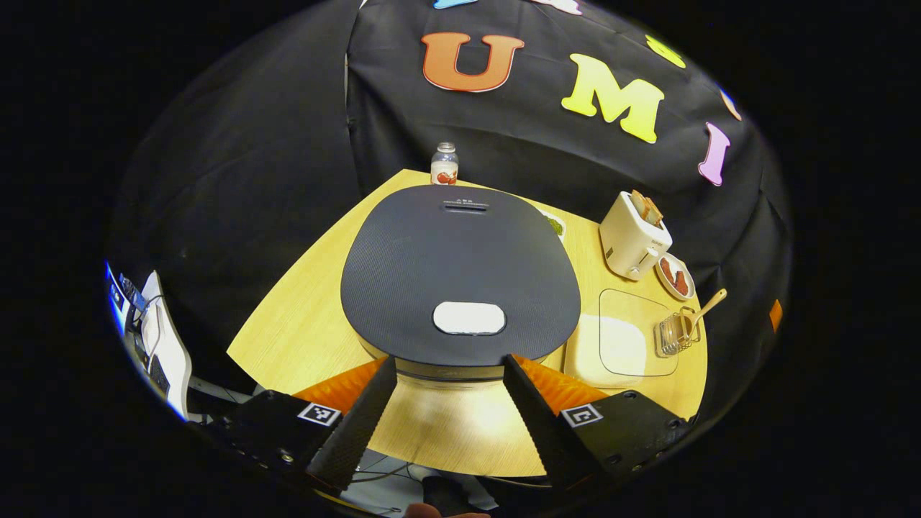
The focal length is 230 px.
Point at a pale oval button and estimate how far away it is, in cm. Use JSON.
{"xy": [458, 317], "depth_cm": 14.8}
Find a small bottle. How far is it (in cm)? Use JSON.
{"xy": [446, 162], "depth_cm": 42.6}
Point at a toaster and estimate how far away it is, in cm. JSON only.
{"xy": [634, 239], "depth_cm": 37.3}
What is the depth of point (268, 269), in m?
0.614
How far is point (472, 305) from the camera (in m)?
0.155
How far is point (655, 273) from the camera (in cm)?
47.0
